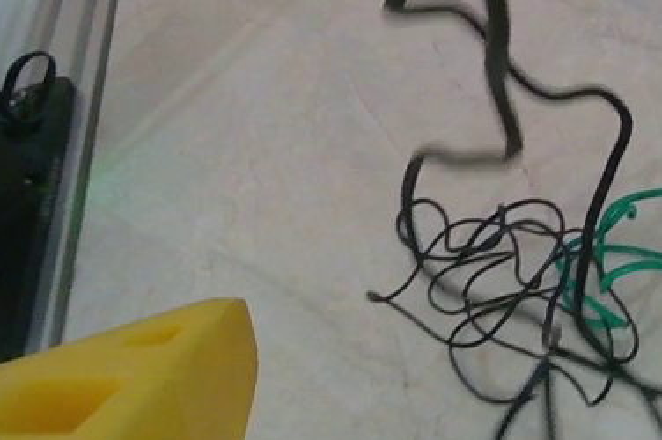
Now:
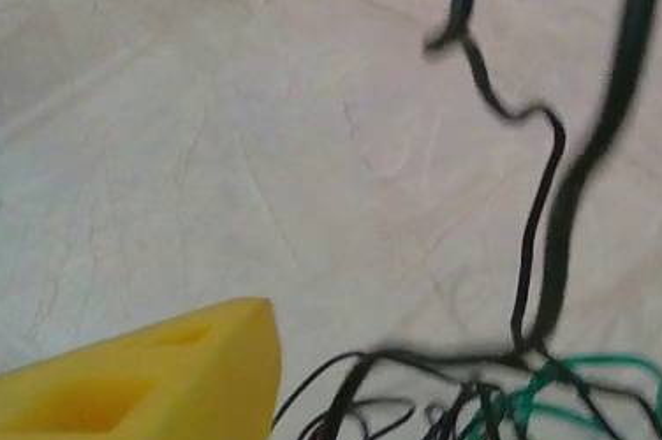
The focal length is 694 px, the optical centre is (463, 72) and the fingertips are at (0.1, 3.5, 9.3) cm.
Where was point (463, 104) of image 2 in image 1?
[528, 29]
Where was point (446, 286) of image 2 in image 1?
[531, 169]
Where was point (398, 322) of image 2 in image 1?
[493, 197]
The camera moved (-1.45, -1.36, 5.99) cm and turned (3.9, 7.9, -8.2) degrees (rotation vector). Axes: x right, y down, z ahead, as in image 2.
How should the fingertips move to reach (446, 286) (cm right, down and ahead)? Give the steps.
In image 1: (531, 169)
Lens distortion: small
Without the rotation = (531, 169) rotated by (-3.9, -7.9, 8.2) degrees = (418, 219)
Parallax in y = 219 − 286 = -67 px
Pixels from centre = 219 − 72 = 147 px
Depth = (focal length × move down − pixels from centre × move ahead) ÷ parallax = (694 × (-1.36) − 147 × 5.99) ÷ (-67) = (-943.84 − 880.53) ÷ (-67) = -1824.37 ÷ (-67) = 27.2 cm
Right of the camera = (x − centre x) × depth ÷ focal length = (446 − 463) × 27.2 ÷ 694 = -0.7 cm
Down from the camera = (y − centre y) × depth ÷ focal length = (286 − 72) × 27.2 ÷ 694 = 8.4 cm
From the fingertips = (right, down, depth) − fingertips = (-0.7, 8.4, 27.2) − (0.1, 3.5, 9.3) = (-0.8, 4.9, 17.9) cm
Between the fingers? no
